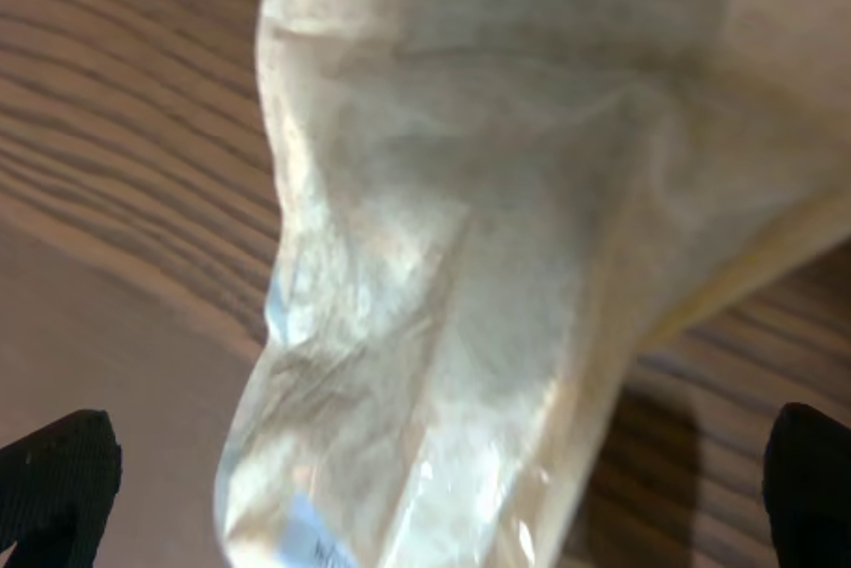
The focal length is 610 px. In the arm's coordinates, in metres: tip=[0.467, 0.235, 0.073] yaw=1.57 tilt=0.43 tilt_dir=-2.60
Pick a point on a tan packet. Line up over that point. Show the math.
Tan packet: at (607, 103)
Spot straight below the gripper: (463, 330)
Gap right in the image ≈ 0.036 m
Gap up in the image ≈ 0.061 m
Image right, in the arm's axes = (cos(yaw), sin(yaw)) = (cos(1.57), sin(1.57)) = (0.001, 1.000)
Image up, in the arm's axes = (-sin(yaw), cos(yaw)) = (-1.000, 0.001)
Move = gap right * image right + gap up * image up = 0.036 * (0.001, 1.000) + 0.061 * (-1.000, 0.001) = (-0.061, 0.036) m
Target = tip + move = (0.467, 0.235) + (-0.061, 0.036) = (0.406, 0.271) m
Length of the move = sqrt((-0.061)^2 + 0.036^2) = 0.071 m
Lined up before moving (within 0.02 m)? 0.071 >= 0.02, so no
